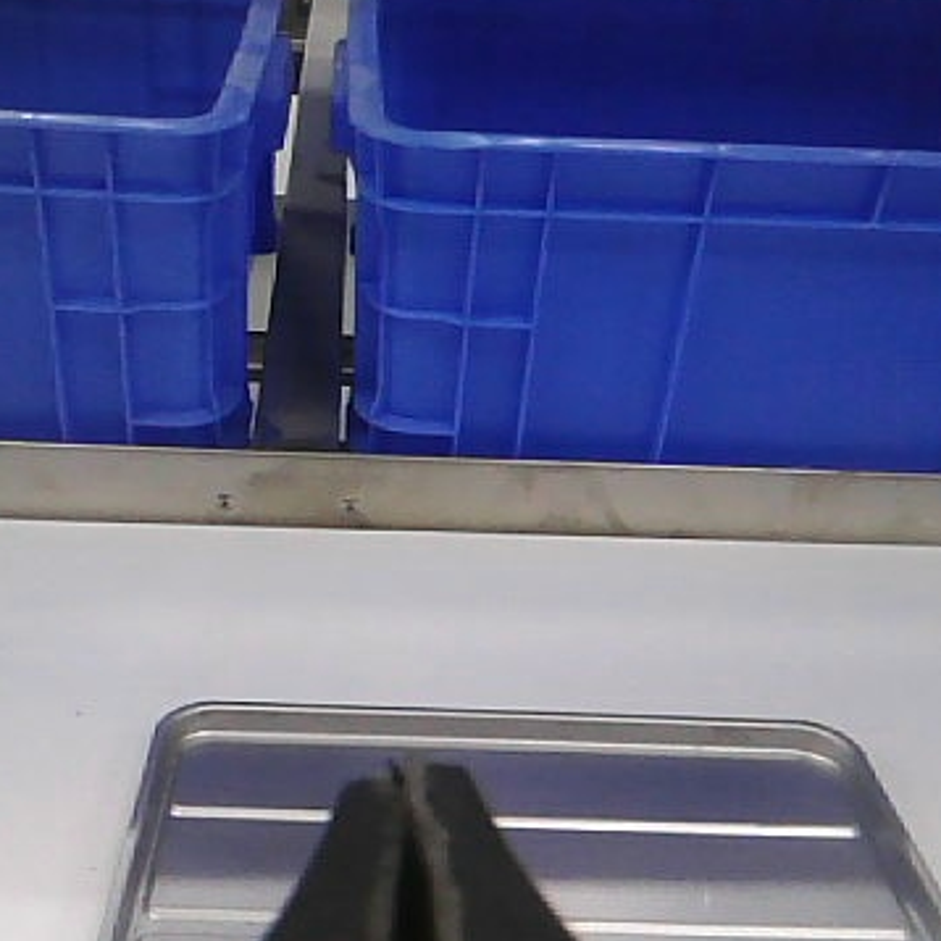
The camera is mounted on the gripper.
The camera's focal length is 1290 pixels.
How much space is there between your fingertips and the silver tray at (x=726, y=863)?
0.305 m
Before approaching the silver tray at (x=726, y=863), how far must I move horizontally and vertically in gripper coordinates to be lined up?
right: 0.100 m; down: 0.166 m
